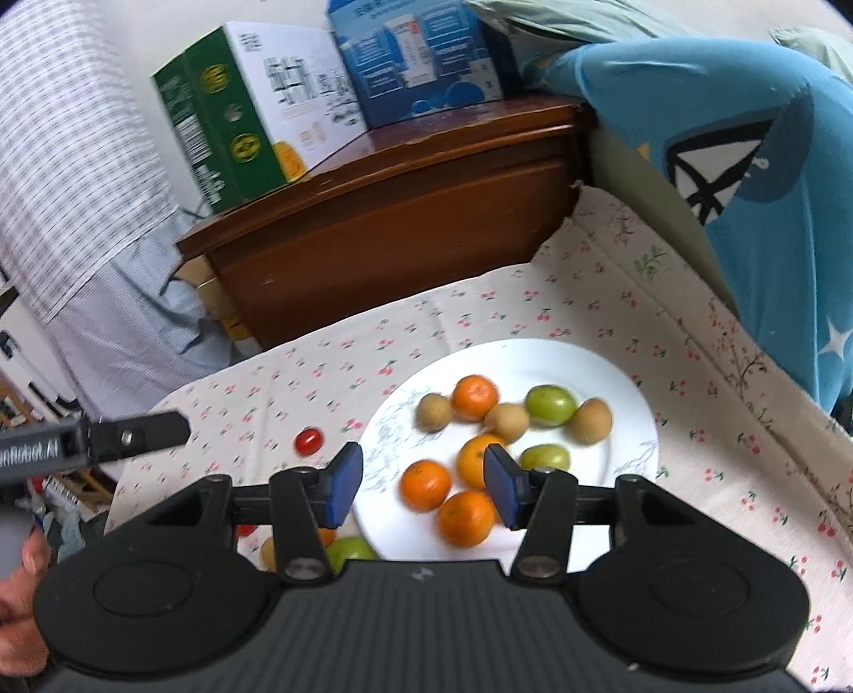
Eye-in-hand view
will need to grip the green fruit at 549,405, how wide is it
Give it in inches. Return JSON.
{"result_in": 1.4}

I need to know which is nearer the camera, the cloth at 590,287 or the white plate at 398,532. Return JSON.
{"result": "white plate"}

Tell me how far into the scene the small orange at 425,484 sits, measured from the camera. Give it in inches. Return JSON.
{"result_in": 9.1}

